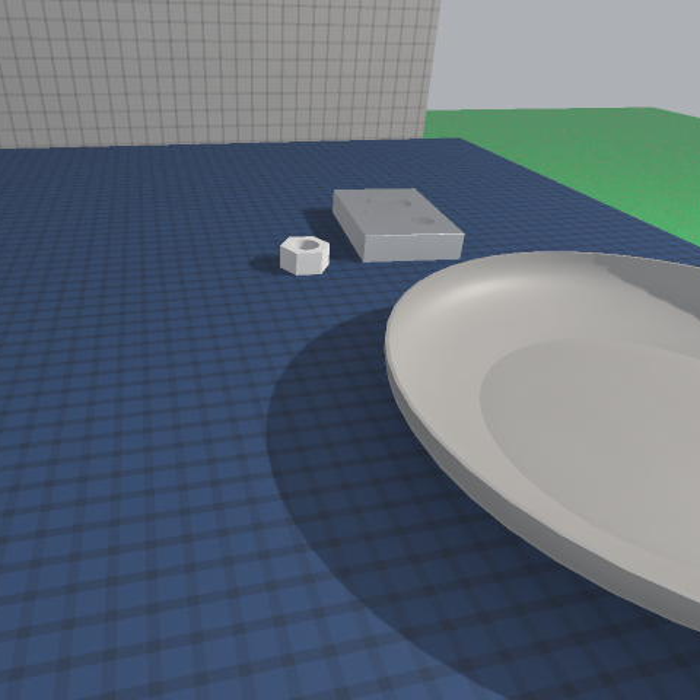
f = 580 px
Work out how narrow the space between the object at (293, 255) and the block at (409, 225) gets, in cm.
2.8
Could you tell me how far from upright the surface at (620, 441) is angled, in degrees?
90
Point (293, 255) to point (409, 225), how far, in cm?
10.3
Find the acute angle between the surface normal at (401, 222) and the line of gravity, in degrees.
0
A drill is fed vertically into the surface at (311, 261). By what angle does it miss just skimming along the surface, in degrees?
0
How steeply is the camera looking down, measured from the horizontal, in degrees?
31
